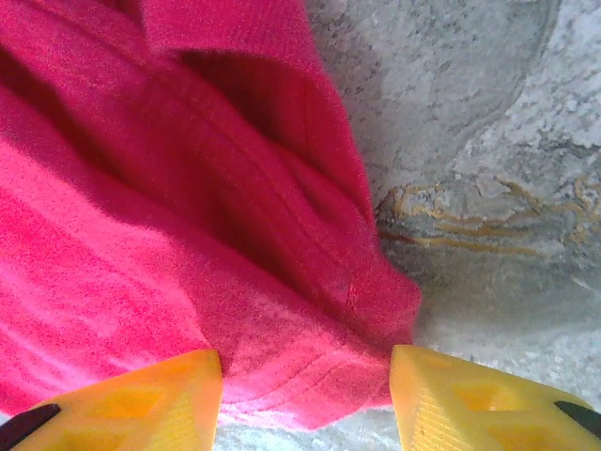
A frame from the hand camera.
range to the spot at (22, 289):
10.7 cm
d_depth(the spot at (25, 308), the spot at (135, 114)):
3.6 cm
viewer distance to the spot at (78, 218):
8.3 cm
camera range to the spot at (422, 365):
7.8 cm
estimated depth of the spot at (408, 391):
8.0 cm
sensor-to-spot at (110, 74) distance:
7.4 cm
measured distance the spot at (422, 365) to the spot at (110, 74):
8.9 cm
